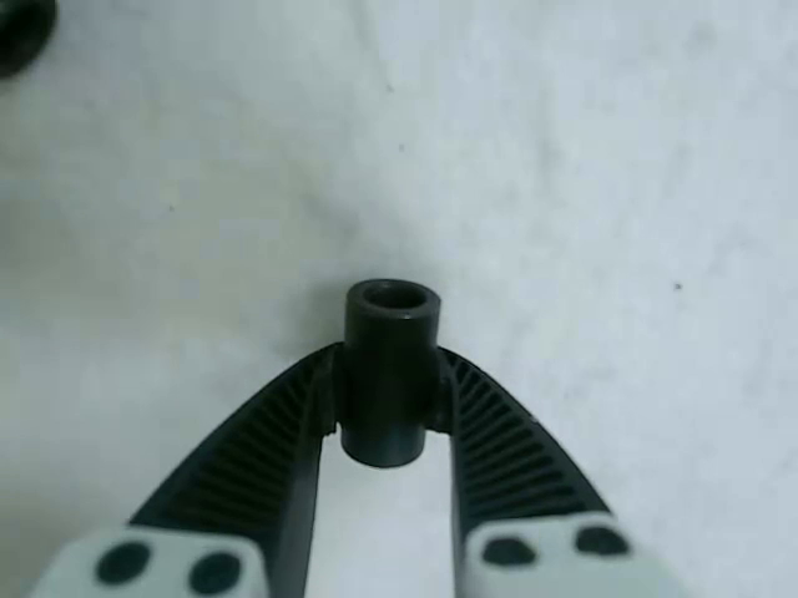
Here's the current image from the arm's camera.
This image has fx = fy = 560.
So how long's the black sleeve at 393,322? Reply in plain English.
I make the black sleeve at 393,322 about 44 mm.

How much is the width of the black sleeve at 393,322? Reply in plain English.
I'd estimate 22 mm.

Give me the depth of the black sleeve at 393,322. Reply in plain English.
Its depth is about 117 mm.

